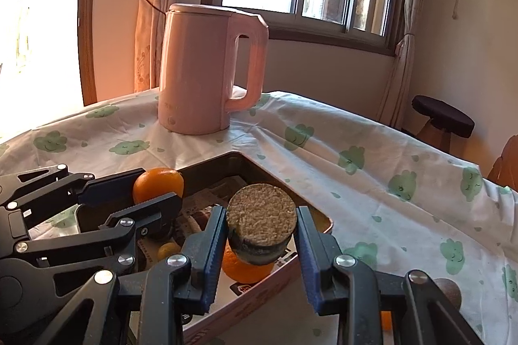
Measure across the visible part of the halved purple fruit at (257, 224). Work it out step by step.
Physical span ~ 3.0 cm
Edge pixels: (228, 227), (296, 221)
Apparent span = sqrt((296 - 228)**2 + (227 - 221)**2) = 68 px
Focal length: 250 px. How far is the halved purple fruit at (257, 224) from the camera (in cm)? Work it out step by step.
Distance from the camera = focal length * physical span / apparent span = 250 * 3.0 / 68 = 11.0 cm
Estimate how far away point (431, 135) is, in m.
1.641
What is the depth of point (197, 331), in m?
0.122
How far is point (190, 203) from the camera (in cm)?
27.0
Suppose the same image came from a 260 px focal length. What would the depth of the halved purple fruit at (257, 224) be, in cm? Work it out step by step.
Distance from the camera = focal length * physical span / apparent span = 260 * 3.0 / 68 = 11.5 cm
